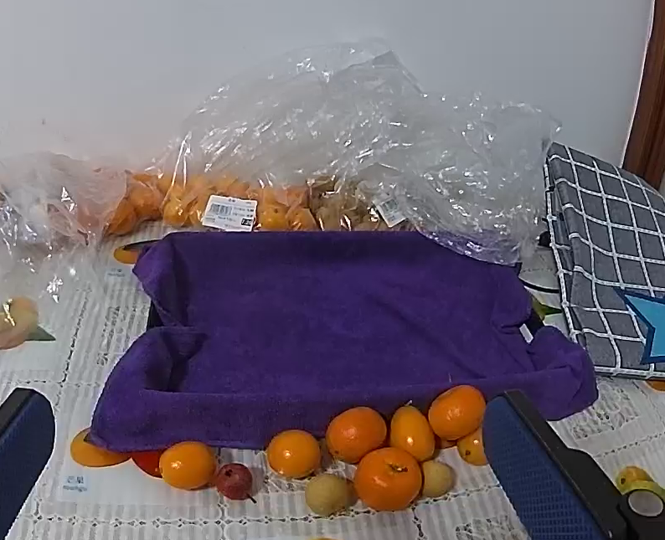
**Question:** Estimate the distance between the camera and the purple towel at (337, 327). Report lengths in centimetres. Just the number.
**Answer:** 44.7

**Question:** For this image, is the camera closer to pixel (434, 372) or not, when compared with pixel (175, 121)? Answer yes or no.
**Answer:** Yes.

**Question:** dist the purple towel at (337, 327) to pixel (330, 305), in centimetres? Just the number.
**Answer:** 3.0

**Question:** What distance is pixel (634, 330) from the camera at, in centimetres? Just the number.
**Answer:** 44.7

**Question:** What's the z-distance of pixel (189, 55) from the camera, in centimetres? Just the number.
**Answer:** 55.5

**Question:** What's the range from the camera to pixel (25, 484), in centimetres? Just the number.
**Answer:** 8.5

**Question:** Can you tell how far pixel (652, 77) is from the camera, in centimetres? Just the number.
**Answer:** 65.4

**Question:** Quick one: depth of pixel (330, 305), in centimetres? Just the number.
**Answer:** 47.0

